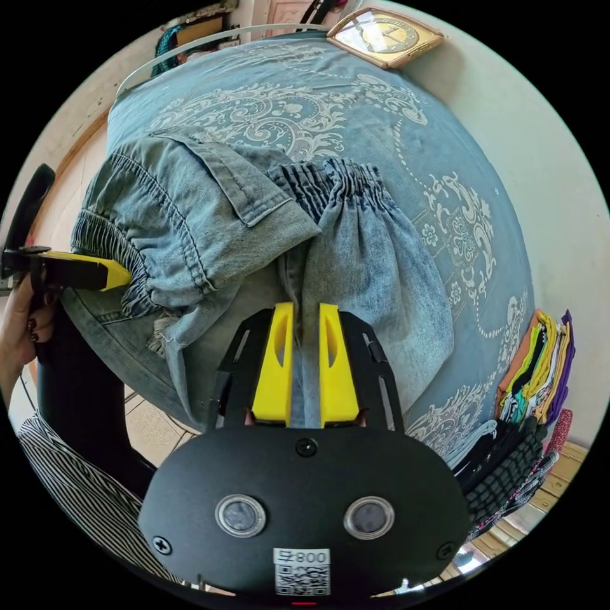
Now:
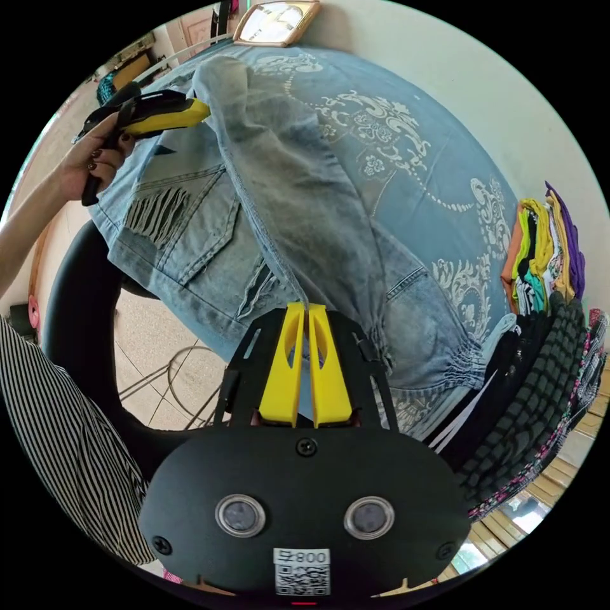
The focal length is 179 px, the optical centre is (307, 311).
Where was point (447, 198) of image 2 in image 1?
[489, 326]
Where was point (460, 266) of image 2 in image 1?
[474, 388]
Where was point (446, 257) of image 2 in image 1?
[468, 382]
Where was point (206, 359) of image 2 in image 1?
hidden
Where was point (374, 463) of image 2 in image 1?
on the gripper
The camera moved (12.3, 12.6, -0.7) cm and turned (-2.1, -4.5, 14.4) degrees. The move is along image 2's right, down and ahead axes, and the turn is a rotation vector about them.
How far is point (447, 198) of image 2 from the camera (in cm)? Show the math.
In image 1: (489, 326)
Lens distortion: too large to triangulate
Estimated depth: about 21.5 cm
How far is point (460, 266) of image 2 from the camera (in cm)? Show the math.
In image 1: (474, 388)
Lens distortion: too large to triangulate
Estimated depth: about 22.2 cm
